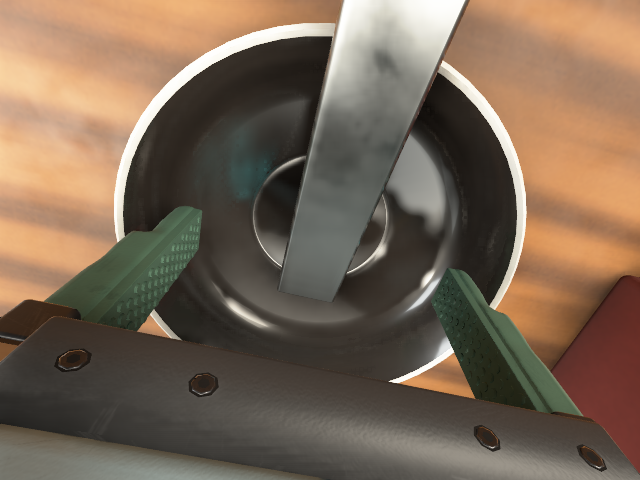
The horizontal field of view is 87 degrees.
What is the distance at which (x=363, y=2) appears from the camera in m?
0.095

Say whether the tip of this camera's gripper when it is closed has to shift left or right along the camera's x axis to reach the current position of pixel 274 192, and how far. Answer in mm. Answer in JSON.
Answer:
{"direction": "left", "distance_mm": 26}

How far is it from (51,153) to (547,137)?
0.869ft

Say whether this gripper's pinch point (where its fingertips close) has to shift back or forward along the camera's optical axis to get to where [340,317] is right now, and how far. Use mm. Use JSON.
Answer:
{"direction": "forward", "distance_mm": 57}

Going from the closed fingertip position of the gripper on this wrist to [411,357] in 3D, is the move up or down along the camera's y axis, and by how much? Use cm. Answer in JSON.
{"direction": "down", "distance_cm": 5.7}

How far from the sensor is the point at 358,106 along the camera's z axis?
116 millimetres

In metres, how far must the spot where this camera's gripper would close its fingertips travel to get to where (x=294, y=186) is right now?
0.050

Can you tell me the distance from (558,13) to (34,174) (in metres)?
0.278

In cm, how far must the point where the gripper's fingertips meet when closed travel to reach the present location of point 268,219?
5.3

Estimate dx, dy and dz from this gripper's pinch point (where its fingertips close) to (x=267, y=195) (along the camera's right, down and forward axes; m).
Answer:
(-0.030, -0.033, 0.032)

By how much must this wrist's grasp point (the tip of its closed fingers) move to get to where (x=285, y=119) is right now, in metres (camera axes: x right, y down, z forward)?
(-0.018, -0.066, 0.008)

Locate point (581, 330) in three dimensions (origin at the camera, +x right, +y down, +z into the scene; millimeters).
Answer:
(177, 61, 228)

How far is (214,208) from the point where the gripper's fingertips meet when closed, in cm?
6.9

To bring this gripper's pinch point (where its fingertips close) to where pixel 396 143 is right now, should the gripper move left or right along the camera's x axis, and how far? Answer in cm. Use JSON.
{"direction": "right", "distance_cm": 2.7}

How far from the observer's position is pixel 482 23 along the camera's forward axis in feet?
0.506

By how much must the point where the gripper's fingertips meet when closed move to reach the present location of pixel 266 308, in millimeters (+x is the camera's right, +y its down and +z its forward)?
(-34, 34, 54)

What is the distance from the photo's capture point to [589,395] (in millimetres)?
212

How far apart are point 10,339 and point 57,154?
0.518 feet

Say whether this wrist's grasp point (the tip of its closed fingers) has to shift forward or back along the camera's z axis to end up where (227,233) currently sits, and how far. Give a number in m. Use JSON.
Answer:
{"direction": "forward", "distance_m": 0.036}

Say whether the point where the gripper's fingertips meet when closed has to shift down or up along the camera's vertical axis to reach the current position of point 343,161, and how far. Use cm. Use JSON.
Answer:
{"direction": "up", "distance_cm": 3.9}
